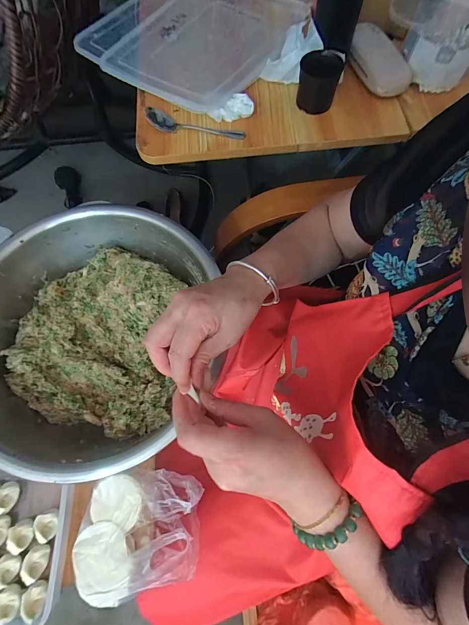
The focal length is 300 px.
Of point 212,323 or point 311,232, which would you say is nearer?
point 212,323

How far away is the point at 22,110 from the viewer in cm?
63.8

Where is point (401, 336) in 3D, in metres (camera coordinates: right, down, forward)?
(0.143, 0.020, 0.253)

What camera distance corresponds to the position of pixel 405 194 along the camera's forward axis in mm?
259

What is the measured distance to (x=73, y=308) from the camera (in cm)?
47.7

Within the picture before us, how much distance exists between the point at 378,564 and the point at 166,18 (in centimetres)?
86.4

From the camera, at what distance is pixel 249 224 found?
1.908 feet

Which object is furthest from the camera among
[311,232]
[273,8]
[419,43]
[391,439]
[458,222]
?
[273,8]

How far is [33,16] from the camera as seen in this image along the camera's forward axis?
1.757 ft

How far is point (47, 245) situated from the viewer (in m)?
0.494

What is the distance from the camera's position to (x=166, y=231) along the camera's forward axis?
47.2 centimetres

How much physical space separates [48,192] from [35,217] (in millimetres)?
140

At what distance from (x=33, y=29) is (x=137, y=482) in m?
0.815

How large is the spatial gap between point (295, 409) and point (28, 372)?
39.2cm

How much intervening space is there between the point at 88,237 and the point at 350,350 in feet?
1.506

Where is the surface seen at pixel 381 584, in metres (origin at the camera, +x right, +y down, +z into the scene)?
(0.121, 0.224, 0.244)

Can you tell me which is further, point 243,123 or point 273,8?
point 273,8

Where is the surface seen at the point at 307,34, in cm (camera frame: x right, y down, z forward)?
(11.2, -42.4, 45.0)

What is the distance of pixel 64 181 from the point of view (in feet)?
4.491

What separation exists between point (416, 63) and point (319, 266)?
36.3 centimetres

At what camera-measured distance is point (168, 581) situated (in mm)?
389

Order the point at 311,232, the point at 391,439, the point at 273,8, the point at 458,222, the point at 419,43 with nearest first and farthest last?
1. the point at 458,222
2. the point at 391,439
3. the point at 311,232
4. the point at 419,43
5. the point at 273,8

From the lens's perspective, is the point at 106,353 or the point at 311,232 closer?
the point at 311,232
